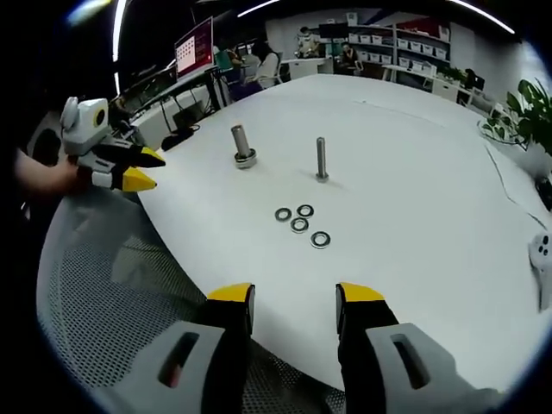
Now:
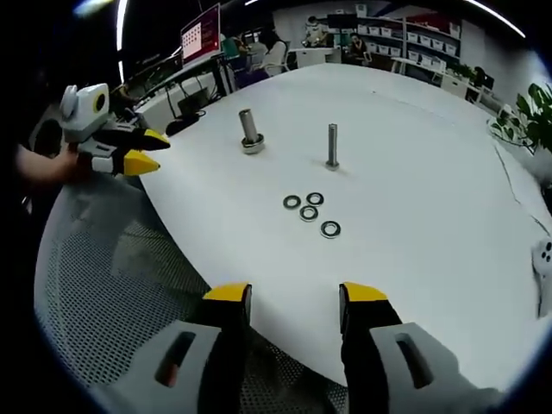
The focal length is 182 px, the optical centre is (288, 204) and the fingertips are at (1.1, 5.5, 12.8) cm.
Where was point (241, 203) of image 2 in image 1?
[234, 216]
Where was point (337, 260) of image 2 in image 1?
[328, 268]
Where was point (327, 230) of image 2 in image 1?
[317, 241]
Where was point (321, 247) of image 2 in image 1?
[312, 257]
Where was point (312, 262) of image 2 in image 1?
[304, 271]
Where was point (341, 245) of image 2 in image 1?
[331, 254]
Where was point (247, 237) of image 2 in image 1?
[241, 249]
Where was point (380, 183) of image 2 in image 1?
[369, 192]
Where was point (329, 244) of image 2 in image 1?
[319, 254]
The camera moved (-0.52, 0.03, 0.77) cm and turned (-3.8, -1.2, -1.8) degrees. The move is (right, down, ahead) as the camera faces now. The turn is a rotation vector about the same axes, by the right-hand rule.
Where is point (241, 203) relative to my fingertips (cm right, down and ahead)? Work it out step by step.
In image 1: (234, 216)
Lens distortion: small
With the camera's turn undone = (234, 216) rotated by (3.8, 1.2, 1.8) degrees = (238, 202)
Parallax in x = 238 - 241 = -3 px, too small to triangulate
Depth by eye ≈ 21.1 cm
Right of the camera ≈ -5.6 cm
Down from the camera ≈ -0.2 cm
Offset = (right, down, depth) - fingertips = (-5.6, -0.2, 21.1) - (1.1, 5.5, 12.8) = (-6.7, -5.7, 8.3) cm
Between the fingers? no
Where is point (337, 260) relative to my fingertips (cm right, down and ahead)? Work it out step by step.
In image 1: (328, 268)
Lens distortion: small
With the camera's turn undone = (328, 268) rotated by (3.8, 1.2, 1.8) degrees = (329, 256)
Parallax in x = 329 - 337 = -8 px, too small to triangulate
Depth by eye ≈ 15.1 cm
Right of the camera ≈ 4.3 cm
Down from the camera ≈ 4.8 cm
Offset = (right, down, depth) - fingertips = (4.3, 4.8, 15.1) - (1.1, 5.5, 12.8) = (3.2, -0.7, 2.3) cm
Between the fingers? no
